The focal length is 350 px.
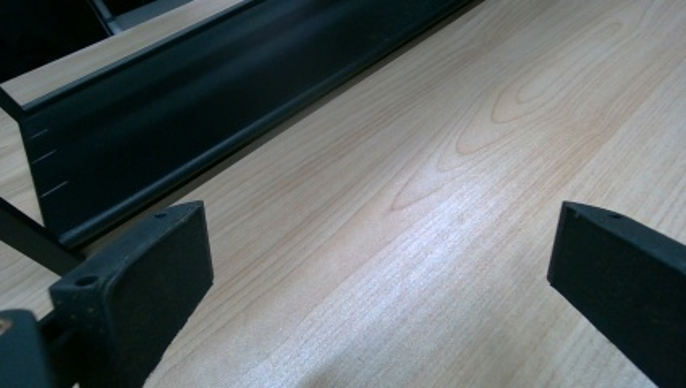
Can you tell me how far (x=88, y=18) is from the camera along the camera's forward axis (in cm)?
132.6

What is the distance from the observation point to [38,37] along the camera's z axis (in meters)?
1.332
